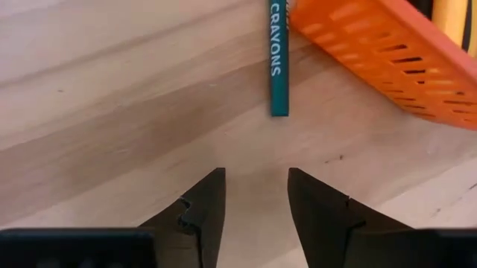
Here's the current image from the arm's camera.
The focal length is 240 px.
What's the left/right, up/down, in/out move that gets the jaws onto the green crayon located at column 278, row 60?
(a) 0.009 m to the right; 0.049 m up; 0.021 m forward (b) 0.009 m to the right; 0.049 m down; 0.021 m forward
a
